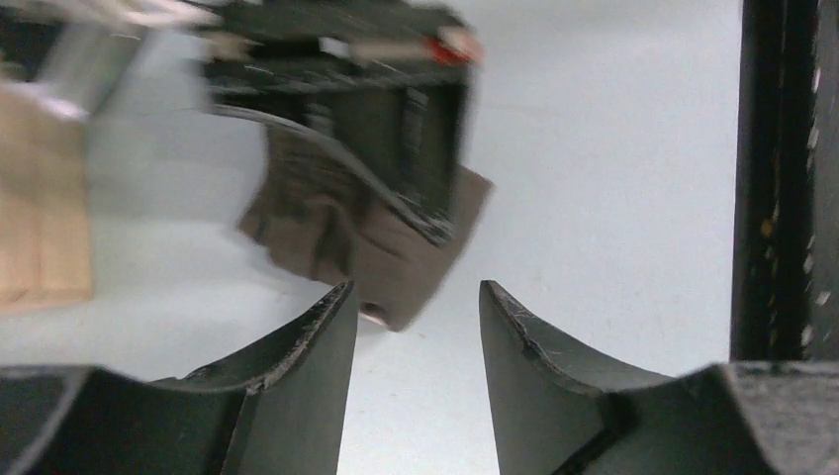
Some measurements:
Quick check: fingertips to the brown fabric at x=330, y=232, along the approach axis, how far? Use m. 0.068 metres
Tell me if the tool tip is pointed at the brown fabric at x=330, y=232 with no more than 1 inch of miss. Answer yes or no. no
